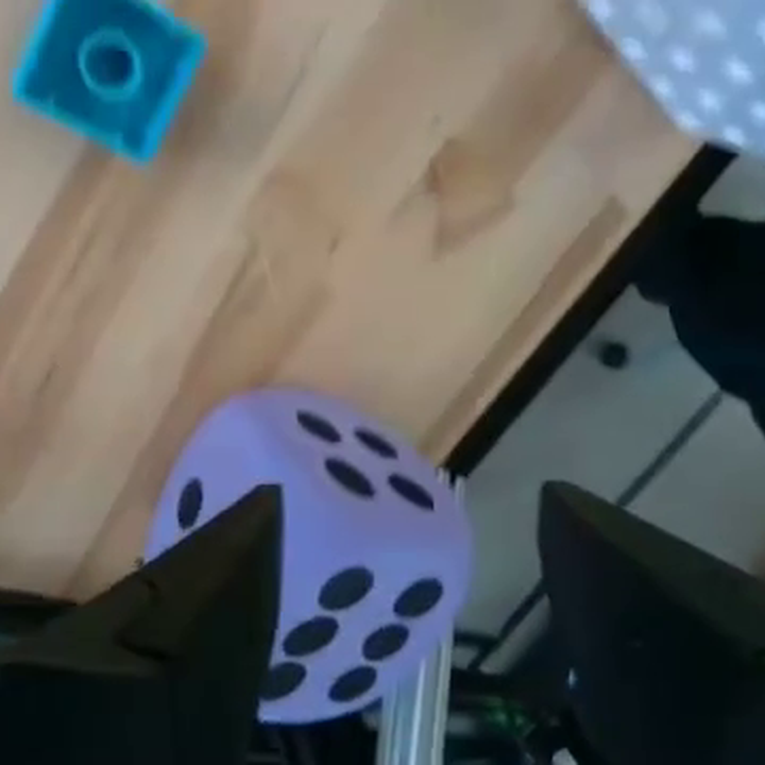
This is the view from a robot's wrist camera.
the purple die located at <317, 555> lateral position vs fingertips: left: 2.0 cm
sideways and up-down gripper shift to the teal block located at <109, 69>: left: 6.5 cm, then up: 7.0 cm
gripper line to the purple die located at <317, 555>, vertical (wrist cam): down: 4.7 cm
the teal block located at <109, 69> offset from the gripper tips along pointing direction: 7.0 cm
